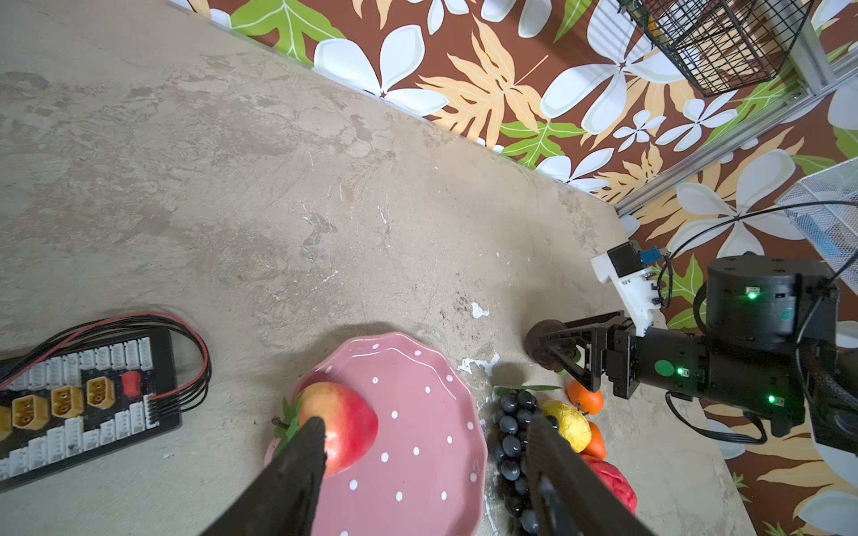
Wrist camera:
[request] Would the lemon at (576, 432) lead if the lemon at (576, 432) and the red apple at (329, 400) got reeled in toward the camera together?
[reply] no
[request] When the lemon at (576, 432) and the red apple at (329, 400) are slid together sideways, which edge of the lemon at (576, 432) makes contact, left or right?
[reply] left
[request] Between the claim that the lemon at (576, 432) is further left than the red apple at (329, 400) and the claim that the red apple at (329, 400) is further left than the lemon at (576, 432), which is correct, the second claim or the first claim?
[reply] the second claim
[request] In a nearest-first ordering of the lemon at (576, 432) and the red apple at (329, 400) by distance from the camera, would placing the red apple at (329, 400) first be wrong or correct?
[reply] correct
